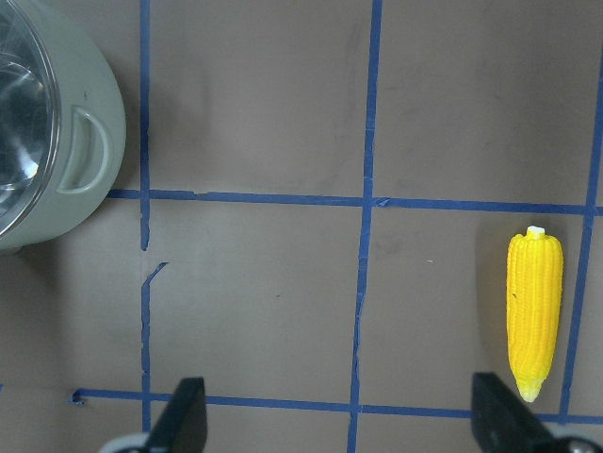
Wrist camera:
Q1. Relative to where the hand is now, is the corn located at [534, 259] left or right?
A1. right

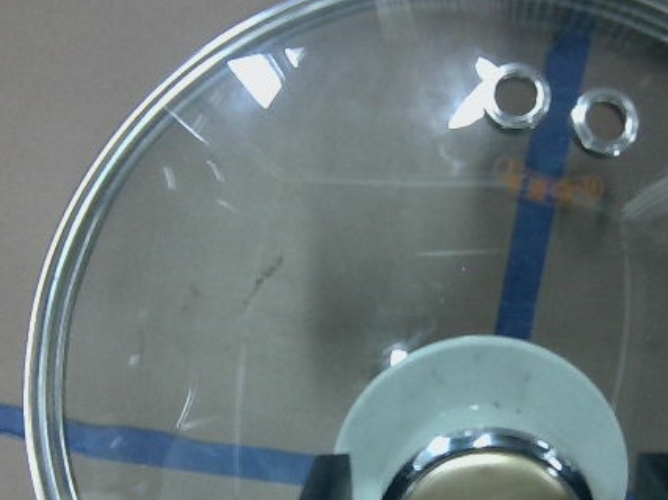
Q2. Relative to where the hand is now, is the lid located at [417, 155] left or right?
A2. left

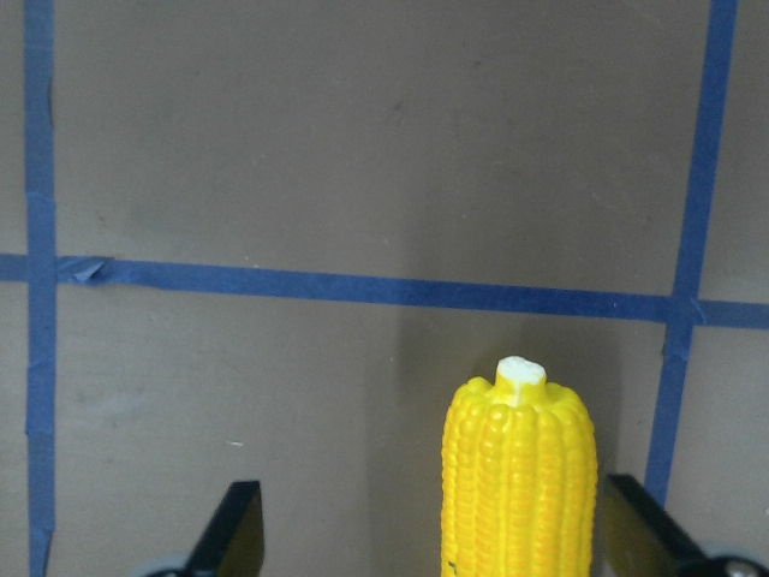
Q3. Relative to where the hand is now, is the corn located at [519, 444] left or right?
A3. right

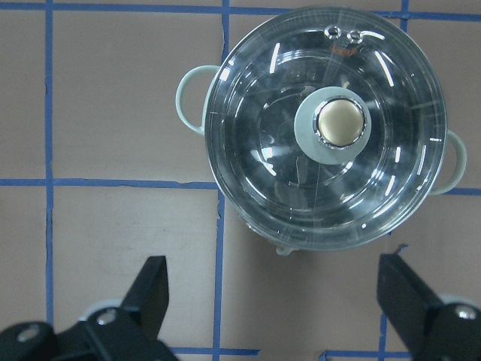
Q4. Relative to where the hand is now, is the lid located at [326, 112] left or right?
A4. right

